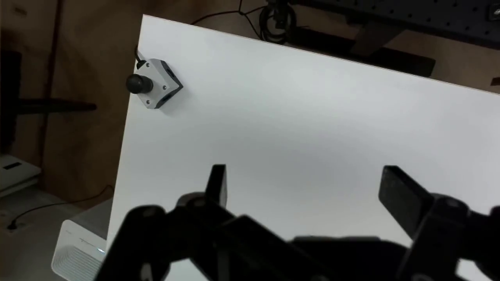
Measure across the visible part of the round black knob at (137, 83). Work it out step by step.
Physical span ≈ 4.8 cm
Edge pixels: (126, 82), (152, 86)
Apparent span = √((152 - 126)² + (86 - 82)²) = 26 px
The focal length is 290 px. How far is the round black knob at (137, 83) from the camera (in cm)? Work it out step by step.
Depth = focal length · physical span / apparent span = 290 · 4.8 / 26 = 53.5 cm
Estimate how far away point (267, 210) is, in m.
0.635
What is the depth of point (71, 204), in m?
1.623
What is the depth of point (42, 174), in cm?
164.5
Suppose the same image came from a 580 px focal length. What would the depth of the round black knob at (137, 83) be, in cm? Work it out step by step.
Depth = focal length · physical span / apparent span = 580 · 4.8 / 26 = 107.1 cm
